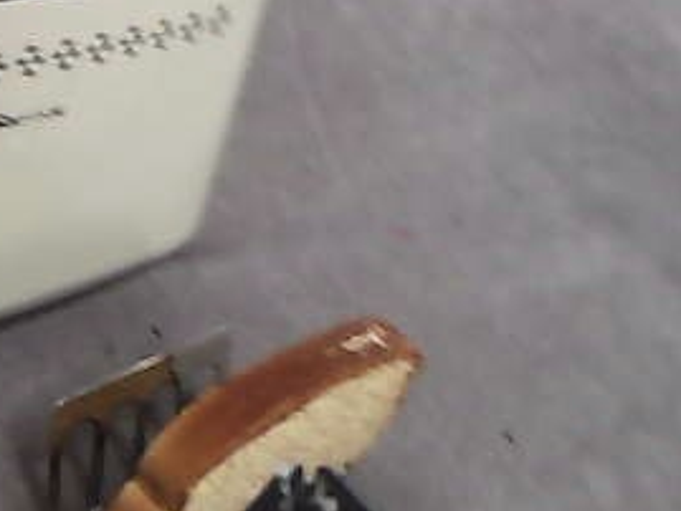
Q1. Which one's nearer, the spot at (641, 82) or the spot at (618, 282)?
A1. the spot at (618, 282)

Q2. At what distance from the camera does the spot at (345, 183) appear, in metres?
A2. 0.625 m

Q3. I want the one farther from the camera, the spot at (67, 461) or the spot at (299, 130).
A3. the spot at (299, 130)

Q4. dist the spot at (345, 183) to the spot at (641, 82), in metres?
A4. 0.286 m

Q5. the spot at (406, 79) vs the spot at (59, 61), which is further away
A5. the spot at (406, 79)

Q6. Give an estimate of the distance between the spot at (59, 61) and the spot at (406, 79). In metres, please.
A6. 0.367 m

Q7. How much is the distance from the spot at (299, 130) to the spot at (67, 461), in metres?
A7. 0.271 m

